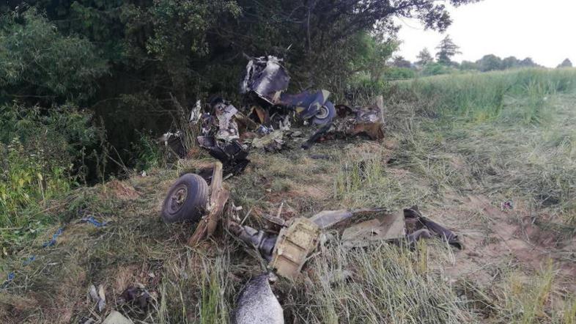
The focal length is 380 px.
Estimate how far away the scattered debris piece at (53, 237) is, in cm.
331.4
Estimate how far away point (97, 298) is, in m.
2.625
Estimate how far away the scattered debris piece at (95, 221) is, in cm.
352.9
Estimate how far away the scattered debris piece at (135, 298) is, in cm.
257.4
